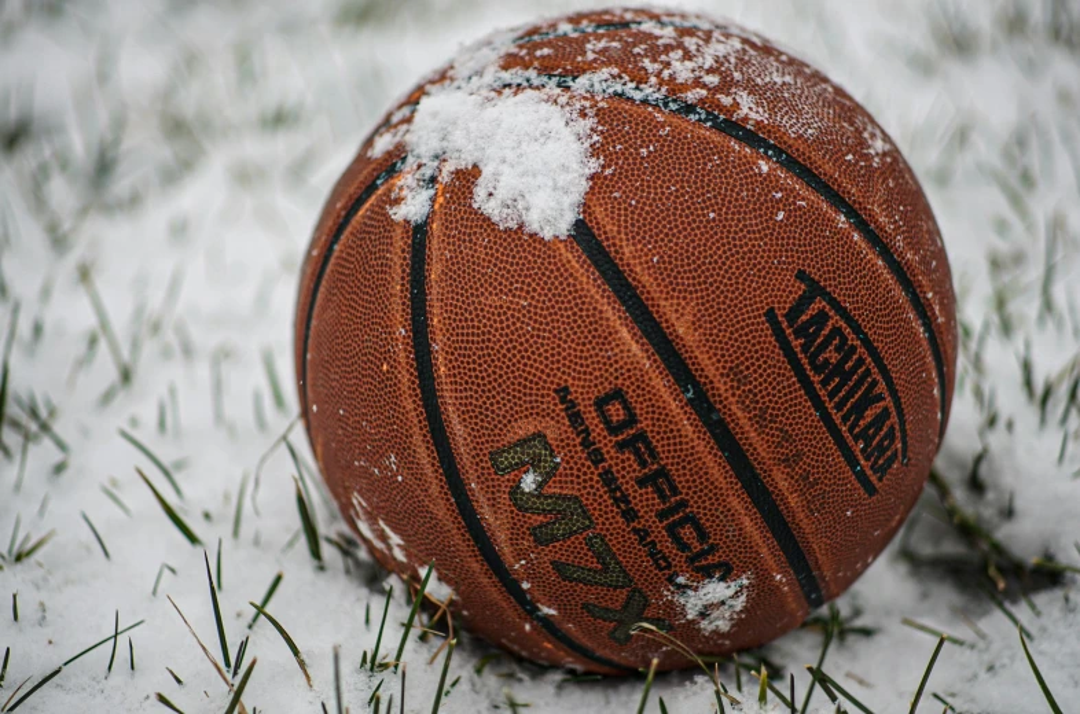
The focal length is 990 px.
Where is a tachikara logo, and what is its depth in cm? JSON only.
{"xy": [842, 381], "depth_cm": 34.6}
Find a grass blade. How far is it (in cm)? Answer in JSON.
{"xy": [217, 614], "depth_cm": 38.1}
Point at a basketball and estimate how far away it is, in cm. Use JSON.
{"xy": [625, 339], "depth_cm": 33.5}
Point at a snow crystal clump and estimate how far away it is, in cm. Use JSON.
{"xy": [498, 146], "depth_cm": 35.5}
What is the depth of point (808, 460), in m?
0.347
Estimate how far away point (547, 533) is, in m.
0.347
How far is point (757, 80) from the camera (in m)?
0.377
